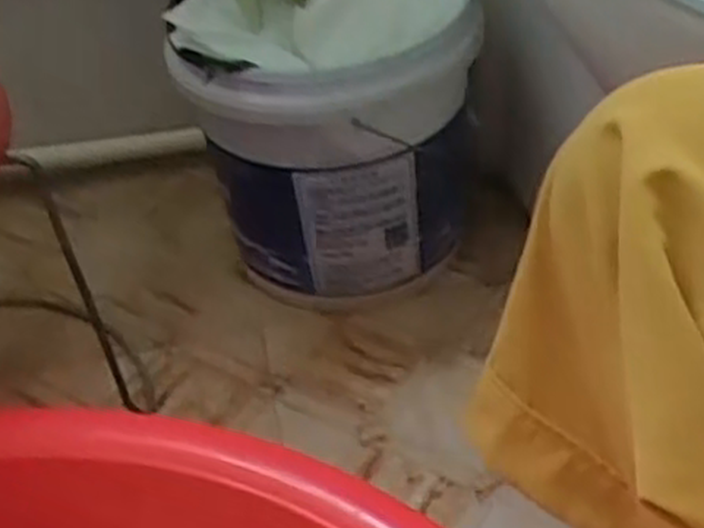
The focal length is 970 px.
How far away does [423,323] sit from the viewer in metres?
0.875

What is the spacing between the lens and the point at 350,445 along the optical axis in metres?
0.783

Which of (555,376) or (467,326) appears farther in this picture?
(467,326)

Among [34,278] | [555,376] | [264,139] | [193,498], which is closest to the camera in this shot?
[555,376]

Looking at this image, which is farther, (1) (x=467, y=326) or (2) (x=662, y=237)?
(1) (x=467, y=326)

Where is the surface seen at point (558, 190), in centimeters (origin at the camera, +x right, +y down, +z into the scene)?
(8.4, -3.0, 39.3)

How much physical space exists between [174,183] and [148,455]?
0.540 meters

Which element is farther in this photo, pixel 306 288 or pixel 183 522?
pixel 306 288

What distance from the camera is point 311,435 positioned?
794 millimetres

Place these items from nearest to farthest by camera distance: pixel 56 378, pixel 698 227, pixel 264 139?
pixel 698 227 → pixel 264 139 → pixel 56 378

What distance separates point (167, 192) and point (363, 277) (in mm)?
269

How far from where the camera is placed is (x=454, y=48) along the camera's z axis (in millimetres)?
762

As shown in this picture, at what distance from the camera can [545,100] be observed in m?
0.738

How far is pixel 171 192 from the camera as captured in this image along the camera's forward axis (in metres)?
1.016

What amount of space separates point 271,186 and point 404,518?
1.253 feet

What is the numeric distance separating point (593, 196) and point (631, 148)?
30 mm

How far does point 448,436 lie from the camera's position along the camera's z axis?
2.513 feet

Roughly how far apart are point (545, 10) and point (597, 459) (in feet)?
1.006

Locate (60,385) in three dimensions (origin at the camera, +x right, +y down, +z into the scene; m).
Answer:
(-0.249, 0.104, 0.839)

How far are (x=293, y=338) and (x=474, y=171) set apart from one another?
0.217 metres

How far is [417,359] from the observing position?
2.784 ft

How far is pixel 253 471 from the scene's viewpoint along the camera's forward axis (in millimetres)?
507

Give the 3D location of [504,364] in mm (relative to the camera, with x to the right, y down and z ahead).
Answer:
(72, 48, 461)
